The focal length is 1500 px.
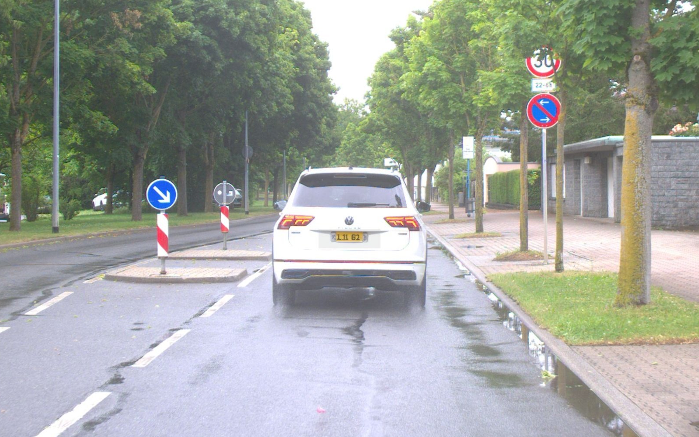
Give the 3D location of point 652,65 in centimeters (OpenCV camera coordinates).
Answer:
(303, -152, 1494)

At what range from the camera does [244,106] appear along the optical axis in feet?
224

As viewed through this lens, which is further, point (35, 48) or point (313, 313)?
point (35, 48)

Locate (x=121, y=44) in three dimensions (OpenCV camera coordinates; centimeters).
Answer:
(-651, -491, 4246)

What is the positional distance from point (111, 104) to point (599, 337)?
41.5m

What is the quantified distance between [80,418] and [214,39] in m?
39.7

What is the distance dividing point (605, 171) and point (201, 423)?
44.1 metres

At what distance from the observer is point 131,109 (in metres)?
50.7

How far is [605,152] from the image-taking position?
51.8 meters

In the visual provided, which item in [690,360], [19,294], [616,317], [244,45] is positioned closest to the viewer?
[690,360]

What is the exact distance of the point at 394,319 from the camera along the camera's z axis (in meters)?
16.3

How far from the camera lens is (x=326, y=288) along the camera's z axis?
16.8 m

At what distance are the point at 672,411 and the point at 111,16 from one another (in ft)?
119

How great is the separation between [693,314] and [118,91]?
38.3 metres

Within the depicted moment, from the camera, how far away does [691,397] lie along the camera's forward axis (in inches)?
405

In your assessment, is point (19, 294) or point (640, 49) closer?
point (640, 49)

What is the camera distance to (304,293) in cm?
1697

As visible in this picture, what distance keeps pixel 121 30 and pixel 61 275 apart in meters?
20.2

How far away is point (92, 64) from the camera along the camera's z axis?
40.2 metres

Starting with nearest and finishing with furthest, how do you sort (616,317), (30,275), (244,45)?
(616,317), (30,275), (244,45)

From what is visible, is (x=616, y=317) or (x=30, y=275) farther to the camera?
(x=30, y=275)

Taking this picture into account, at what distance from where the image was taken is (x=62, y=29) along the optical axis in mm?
42394

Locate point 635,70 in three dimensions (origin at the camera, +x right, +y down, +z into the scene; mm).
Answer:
(2885, -1483, 15128)
